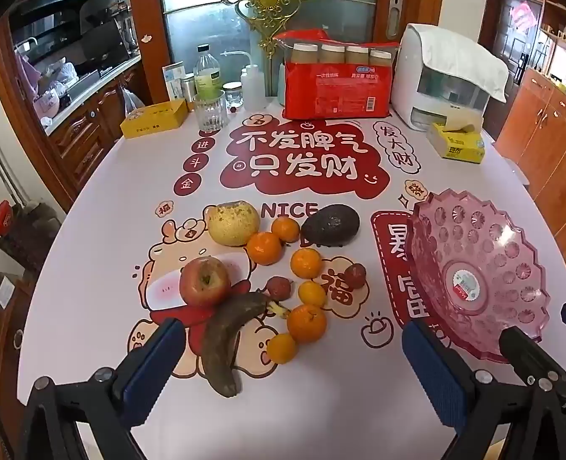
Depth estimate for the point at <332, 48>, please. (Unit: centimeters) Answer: Roughly 48.0 cm
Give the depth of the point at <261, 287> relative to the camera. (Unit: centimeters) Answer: Roughly 33.0 cm
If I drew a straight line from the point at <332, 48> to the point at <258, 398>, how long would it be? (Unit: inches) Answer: Roughly 26.2 in
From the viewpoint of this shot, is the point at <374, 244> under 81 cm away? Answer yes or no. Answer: Yes
